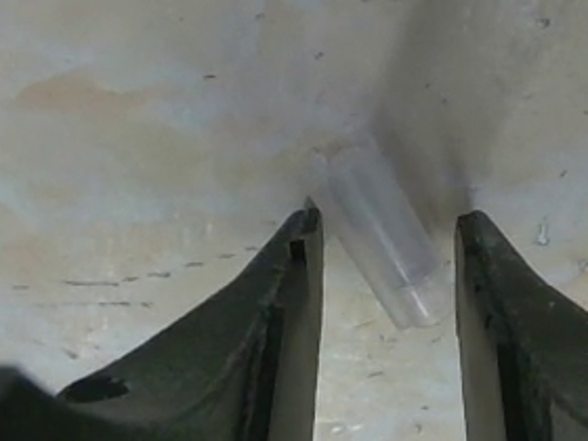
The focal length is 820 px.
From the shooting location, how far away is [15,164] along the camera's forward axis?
0.147 metres

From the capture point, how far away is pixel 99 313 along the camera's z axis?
16.9 cm

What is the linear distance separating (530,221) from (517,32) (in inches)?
1.56

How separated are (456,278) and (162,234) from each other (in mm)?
67

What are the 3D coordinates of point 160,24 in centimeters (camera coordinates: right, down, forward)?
(-2.1, -3.1, 13.0)

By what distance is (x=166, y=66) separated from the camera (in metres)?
0.134

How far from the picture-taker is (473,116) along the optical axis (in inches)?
5.43

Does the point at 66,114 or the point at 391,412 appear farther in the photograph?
the point at 391,412

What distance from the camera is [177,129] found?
5.58 inches

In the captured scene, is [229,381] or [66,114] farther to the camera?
[66,114]

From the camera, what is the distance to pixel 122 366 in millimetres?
83

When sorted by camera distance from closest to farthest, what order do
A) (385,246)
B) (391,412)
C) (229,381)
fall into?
1. (229,381)
2. (385,246)
3. (391,412)

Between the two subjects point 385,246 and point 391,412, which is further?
point 391,412

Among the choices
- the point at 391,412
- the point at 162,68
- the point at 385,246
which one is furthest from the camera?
the point at 391,412

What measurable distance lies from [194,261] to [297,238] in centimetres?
3.9

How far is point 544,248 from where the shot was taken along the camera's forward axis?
0.156m

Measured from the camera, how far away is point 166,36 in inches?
5.15

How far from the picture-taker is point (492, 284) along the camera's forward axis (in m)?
0.104

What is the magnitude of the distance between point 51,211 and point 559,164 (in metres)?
0.092

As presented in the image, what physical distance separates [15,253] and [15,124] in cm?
2.8

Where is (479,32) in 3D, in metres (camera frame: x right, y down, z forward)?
(0.030, -0.030, 0.128)

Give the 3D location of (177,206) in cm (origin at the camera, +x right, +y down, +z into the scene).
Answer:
(-2.1, -0.3, 15.2)
